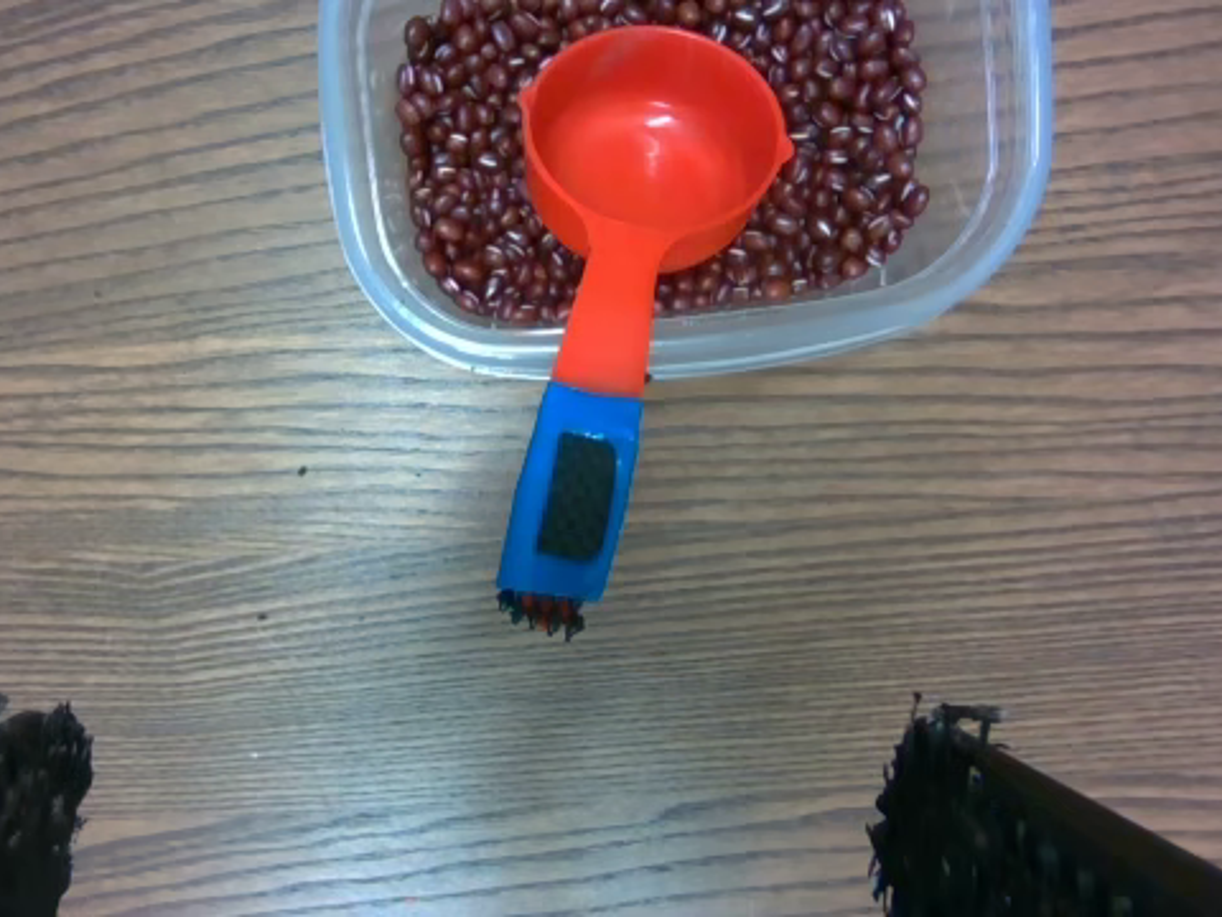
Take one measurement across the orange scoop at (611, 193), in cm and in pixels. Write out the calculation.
True size: about 5.4 cm
Endpoints: (526, 139), (708, 256)
Size in the image = sqrt((708 - 526)^2 + (256 - 139)^2) = 216 px
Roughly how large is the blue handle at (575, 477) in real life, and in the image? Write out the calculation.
True size: about 4.3 cm
Endpoints: (549, 595), (594, 396)
Size in the image = sqrt((594 - 549)^2 + (595 - 396)^2) = 204 px
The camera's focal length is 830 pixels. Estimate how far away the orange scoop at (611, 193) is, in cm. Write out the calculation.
Distance = focal length * true size / size in the image = 830 * 5.4 / 216 = 20.8 cm
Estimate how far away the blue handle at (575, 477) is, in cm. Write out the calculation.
Distance = focal length * true size / size in the image = 830 * 4.3 / 204 = 17.5 cm
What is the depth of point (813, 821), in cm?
27.2
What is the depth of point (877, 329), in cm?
18.5
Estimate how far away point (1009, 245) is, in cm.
18.0
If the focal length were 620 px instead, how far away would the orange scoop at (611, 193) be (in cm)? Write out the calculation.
Distance = focal length * true size / size in the image = 620 * 5.4 / 216 = 15.5 cm
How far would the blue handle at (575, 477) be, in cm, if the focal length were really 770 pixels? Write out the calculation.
Distance = focal length * true size / size in the image = 770 * 4.3 / 204 = 16.2 cm
